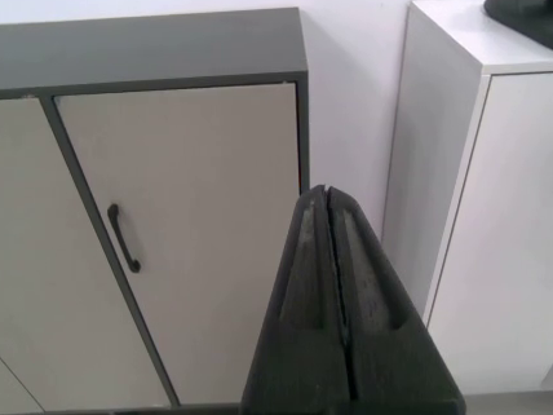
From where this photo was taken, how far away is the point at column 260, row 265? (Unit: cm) 60.1 centimeters
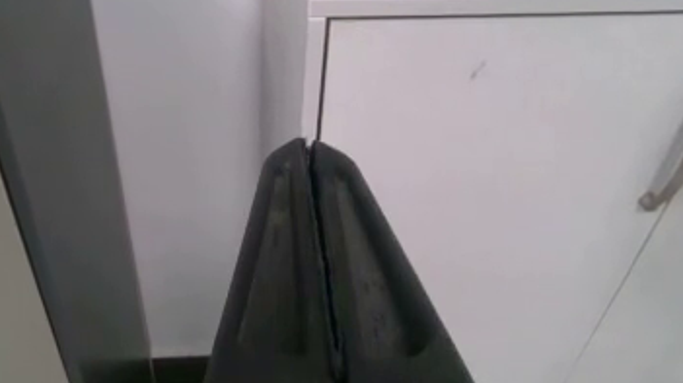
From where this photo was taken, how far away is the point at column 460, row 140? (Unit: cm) 42.6 centimeters
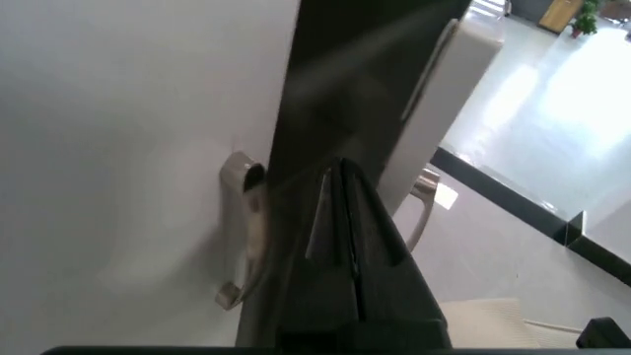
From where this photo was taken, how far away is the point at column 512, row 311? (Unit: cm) 29.6 centimeters
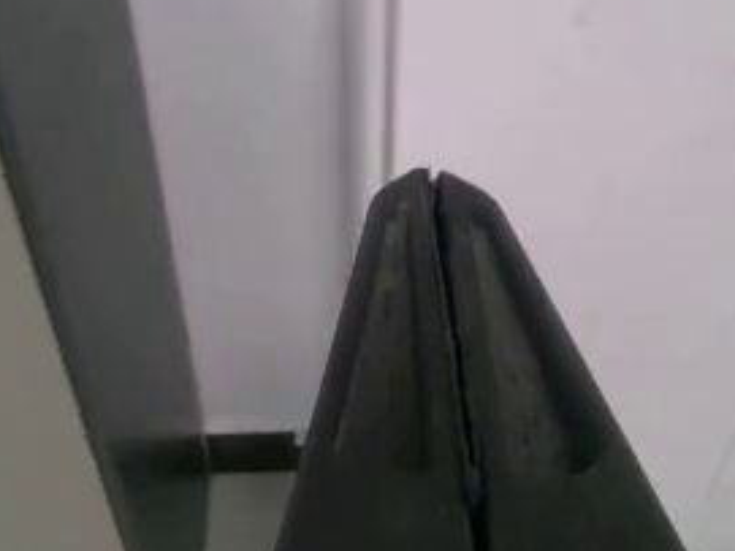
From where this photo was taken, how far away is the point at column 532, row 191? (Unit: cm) 47.2 centimeters
